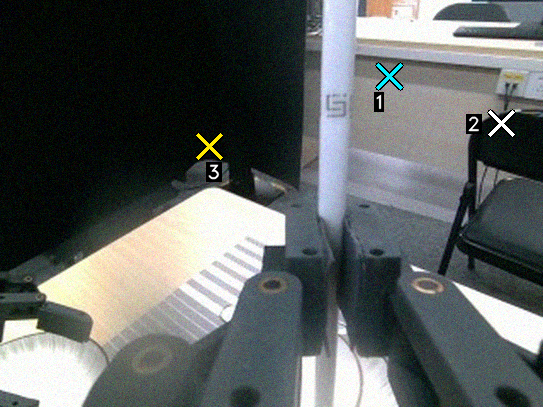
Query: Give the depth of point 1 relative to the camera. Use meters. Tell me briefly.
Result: Approximately 1.46 m.
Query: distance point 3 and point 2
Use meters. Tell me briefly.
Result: roughly 1.37 m
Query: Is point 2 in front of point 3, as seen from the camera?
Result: yes
